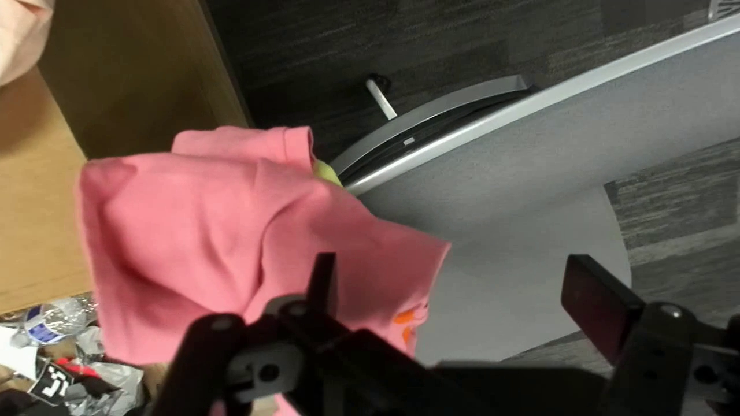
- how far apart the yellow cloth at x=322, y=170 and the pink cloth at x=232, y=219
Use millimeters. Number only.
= 68
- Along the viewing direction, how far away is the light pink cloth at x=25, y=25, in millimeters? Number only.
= 252
